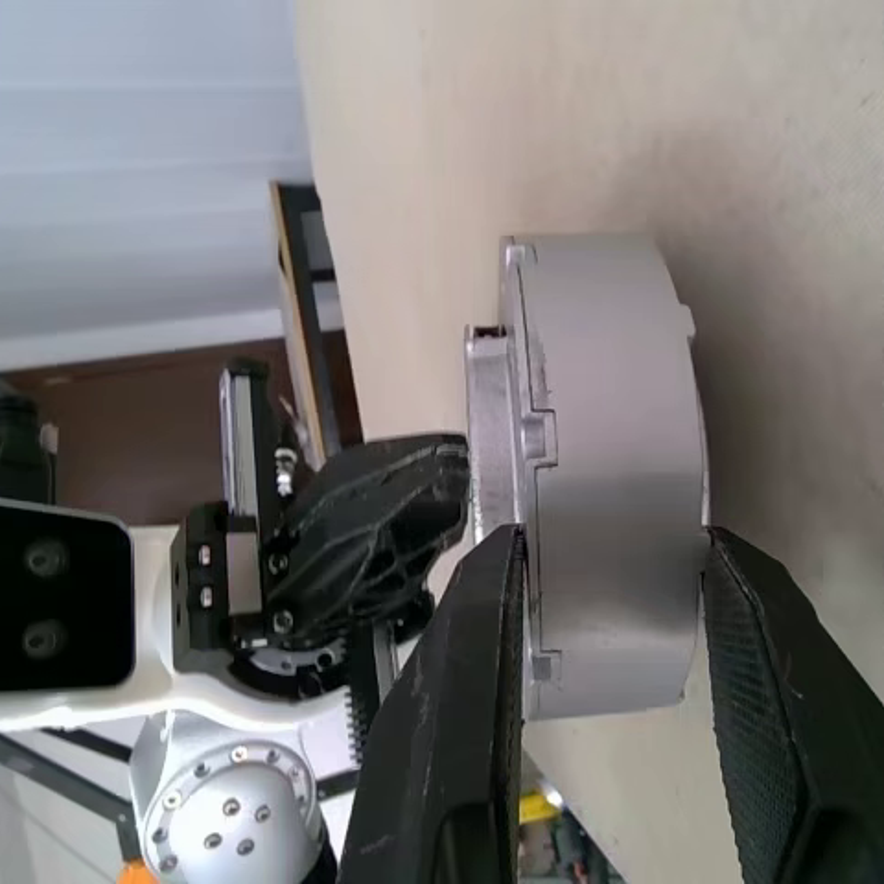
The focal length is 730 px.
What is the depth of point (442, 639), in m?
0.07
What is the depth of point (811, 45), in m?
0.10
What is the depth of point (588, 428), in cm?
9.1
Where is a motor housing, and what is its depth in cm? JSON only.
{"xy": [610, 470], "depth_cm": 9.1}
